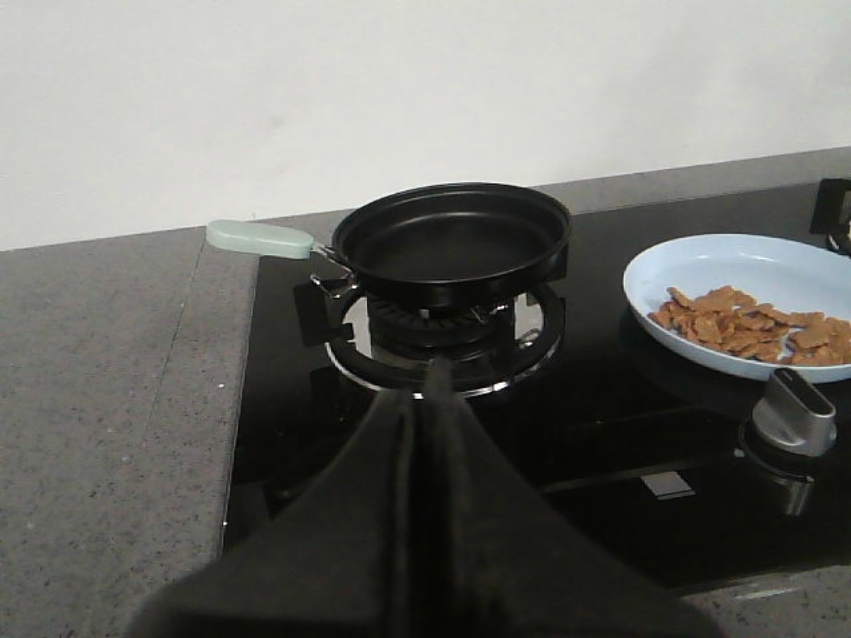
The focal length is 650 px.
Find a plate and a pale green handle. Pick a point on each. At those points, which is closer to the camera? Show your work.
Plate: pixel (793, 275), depth ≈ 51.7 cm
Pale green handle: pixel (234, 235), depth ≈ 39.6 cm
Comparison: 39.6 < 51.7
Closer: pale green handle
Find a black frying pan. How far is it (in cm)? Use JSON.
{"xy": [450, 245], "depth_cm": 49.1}
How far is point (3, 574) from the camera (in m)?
0.334
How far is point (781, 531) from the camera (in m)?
0.323
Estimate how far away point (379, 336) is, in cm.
46.3
